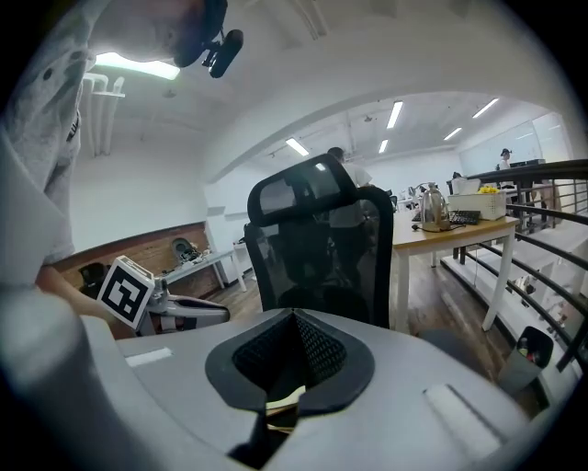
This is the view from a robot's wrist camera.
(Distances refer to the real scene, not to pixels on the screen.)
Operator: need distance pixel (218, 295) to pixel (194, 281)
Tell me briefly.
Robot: ~0.50 meters
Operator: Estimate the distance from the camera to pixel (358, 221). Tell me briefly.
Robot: Around 0.37 meters.
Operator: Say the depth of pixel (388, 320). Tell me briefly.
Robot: It's roughly 0.33 meters from the lens.
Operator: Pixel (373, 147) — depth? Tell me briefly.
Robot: 4.32 meters.
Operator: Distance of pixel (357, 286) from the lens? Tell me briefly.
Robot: The depth is 0.37 meters.
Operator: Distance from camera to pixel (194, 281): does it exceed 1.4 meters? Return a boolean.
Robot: true
